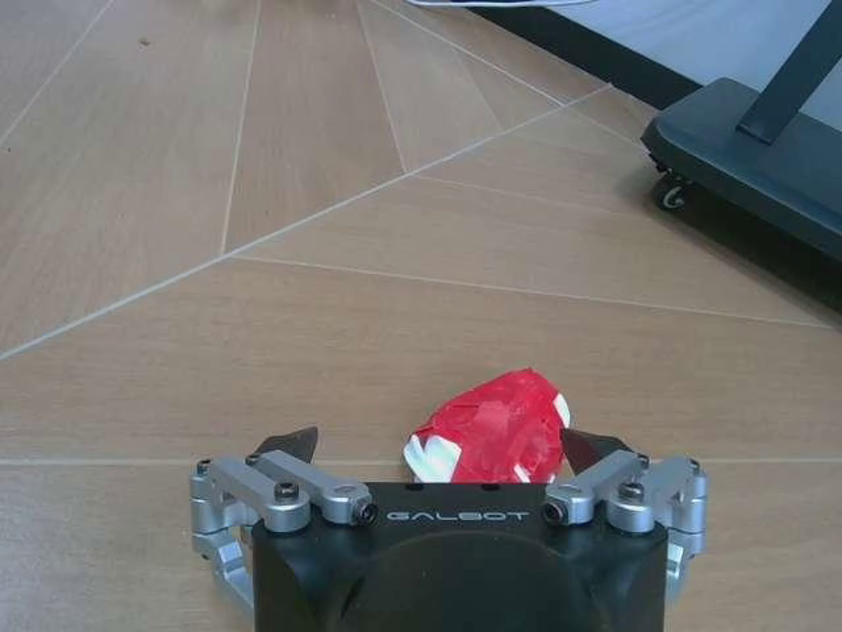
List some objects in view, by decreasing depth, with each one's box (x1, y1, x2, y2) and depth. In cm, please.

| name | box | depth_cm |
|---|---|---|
| black wheeled stand | [642, 0, 842, 261] | 51.4 |
| red and white bag | [404, 369, 571, 483] | 24.1 |

